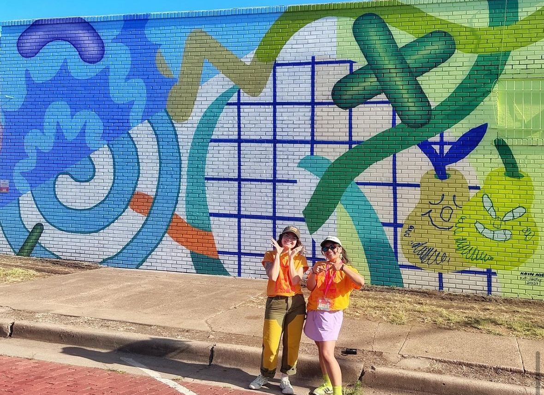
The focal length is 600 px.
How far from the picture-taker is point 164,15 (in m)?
10.4

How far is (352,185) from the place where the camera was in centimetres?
951

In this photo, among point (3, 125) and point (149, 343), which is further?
point (3, 125)

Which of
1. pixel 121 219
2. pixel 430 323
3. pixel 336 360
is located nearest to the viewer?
pixel 336 360

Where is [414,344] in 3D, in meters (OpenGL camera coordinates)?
(1.52, -1.58, -6.41)

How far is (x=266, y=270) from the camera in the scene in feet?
18.1

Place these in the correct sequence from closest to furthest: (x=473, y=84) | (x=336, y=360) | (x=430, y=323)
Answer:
1. (x=336, y=360)
2. (x=430, y=323)
3. (x=473, y=84)

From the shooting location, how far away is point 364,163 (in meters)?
9.45

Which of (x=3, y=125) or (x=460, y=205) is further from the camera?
(x=3, y=125)

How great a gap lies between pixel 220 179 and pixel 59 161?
10.5 ft

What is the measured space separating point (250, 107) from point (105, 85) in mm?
2782

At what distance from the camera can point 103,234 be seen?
10.9m

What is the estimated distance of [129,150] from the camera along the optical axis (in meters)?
10.7

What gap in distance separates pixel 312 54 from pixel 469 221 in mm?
3618

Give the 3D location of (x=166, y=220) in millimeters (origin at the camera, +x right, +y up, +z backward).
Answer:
(-1845, -405, -10500)

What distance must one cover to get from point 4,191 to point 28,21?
3.26m

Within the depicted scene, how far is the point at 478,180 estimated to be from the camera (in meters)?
8.92

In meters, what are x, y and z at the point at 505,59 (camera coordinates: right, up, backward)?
(3.44, 2.03, -8.80)

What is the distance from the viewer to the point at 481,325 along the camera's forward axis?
7266mm

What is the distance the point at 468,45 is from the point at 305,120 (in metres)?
2.72

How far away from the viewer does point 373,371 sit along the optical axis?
18.5ft

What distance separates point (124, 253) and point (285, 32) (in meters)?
4.81
